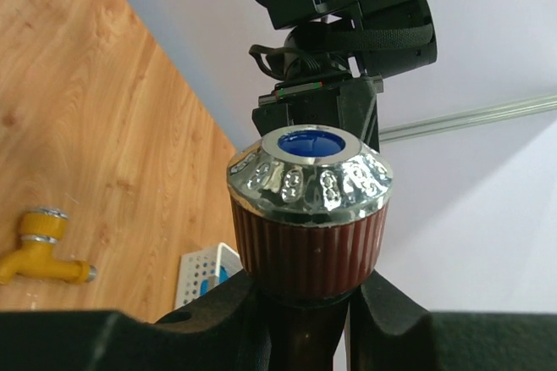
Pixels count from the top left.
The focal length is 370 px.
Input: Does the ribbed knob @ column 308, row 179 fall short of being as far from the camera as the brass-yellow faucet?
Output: yes
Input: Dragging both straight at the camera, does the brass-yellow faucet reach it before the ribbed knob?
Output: no
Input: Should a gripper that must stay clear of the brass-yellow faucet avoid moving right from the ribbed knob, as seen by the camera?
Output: no
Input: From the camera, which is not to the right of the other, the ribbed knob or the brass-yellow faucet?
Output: the brass-yellow faucet
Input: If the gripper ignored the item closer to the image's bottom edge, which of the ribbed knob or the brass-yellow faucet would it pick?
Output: the ribbed knob
